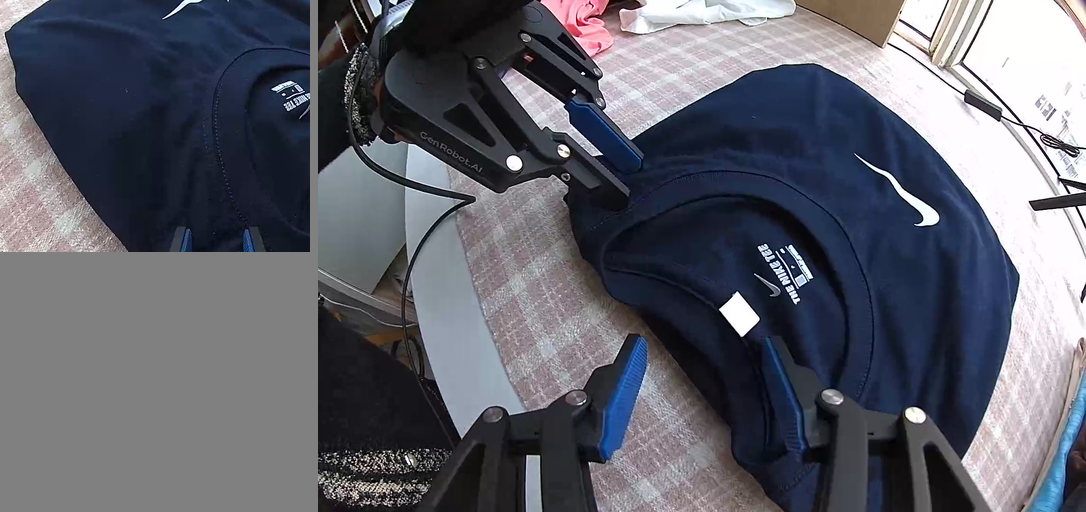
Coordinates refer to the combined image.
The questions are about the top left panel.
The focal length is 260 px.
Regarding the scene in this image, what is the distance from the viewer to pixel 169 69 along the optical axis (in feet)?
0.53

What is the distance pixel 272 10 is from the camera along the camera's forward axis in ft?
0.68

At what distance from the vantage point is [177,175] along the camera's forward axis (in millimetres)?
136

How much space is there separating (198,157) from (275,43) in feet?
0.39

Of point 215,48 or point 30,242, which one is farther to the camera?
point 215,48

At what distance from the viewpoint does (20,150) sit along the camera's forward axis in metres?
0.17

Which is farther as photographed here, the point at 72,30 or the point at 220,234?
the point at 72,30

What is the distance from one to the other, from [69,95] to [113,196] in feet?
0.21

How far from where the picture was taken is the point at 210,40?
0.580 feet

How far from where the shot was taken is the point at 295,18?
206 mm

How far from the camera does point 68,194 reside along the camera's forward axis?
0.15m

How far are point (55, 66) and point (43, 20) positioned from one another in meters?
0.06

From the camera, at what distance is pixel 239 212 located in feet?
0.41

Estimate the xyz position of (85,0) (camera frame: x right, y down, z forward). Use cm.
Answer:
(-6.1, -10.1, 19.1)

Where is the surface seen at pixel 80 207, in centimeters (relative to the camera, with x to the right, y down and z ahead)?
(-4.6, 4.7, 14.9)

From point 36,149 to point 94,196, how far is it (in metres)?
0.06

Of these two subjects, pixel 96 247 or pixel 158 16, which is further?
pixel 158 16
